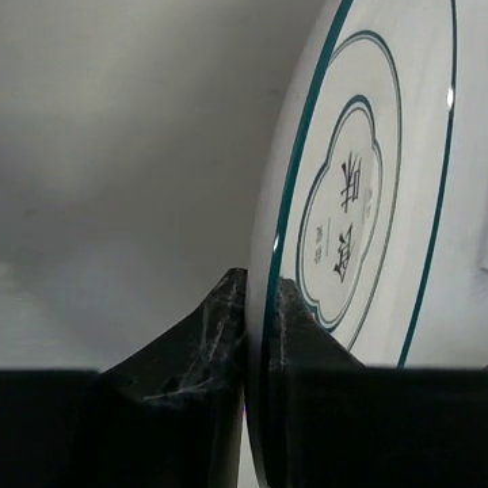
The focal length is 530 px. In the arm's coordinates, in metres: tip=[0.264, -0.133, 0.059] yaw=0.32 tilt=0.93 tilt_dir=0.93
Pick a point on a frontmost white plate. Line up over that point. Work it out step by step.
Frontmost white plate: at (346, 222)
Going straight down, the gripper lands at: (167, 241)
Error right in the image ≈ 0.065 m
Error up in the image ≈ -0.006 m (measured in the arm's xy plane; from this camera angle, the point appears above the landing spot)
Image right, in the arm's axes = (cos(yaw), sin(yaw)) = (cos(0.32), sin(0.32)) = (0.949, 0.315)
Image up, in the arm's axes = (-sin(yaw), cos(yaw)) = (-0.315, 0.949)
Move = error right · image right + error up · image up = 0.065 · (0.949, 0.315) + (-0.006) · (-0.315, 0.949) = (0.064, 0.015) m
Target = tip + move = (0.264, -0.133) + (0.064, 0.015) = (0.328, -0.118) m
Distance to move = √(0.064² + 0.015²) = 0.066 m
Lined up to begin with (within 0.02 m)? 0.066 ≥ 0.02, so no
